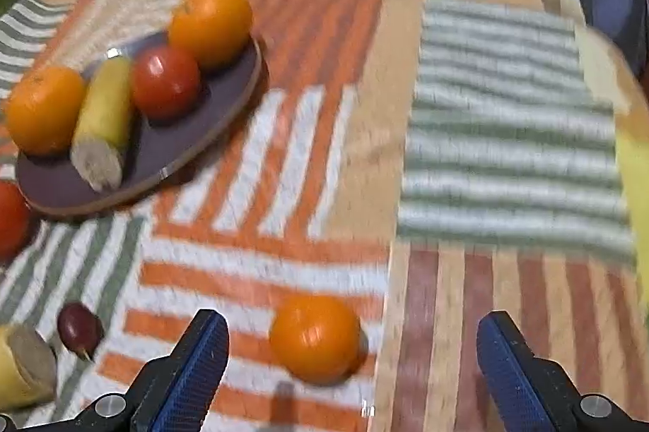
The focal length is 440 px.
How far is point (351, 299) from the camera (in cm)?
18.0
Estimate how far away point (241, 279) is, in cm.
18.4
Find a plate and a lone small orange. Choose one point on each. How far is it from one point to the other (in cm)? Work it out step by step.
Plate: pixel (194, 140), depth ≈ 23.0 cm
Lone small orange: pixel (315, 339), depth ≈ 14.9 cm
Difference in the image plane ≈ 11.3 cm
Depth difference = 23.0 - 14.9 = 8.1 cm
Distance = sqrt(difference in the image plane^2 + depth difference^2) = sqrt(11.3^2 + 8.1^2) = 13.9 cm
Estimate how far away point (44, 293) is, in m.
0.19
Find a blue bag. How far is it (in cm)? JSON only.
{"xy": [618, 6], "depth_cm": 101.9}
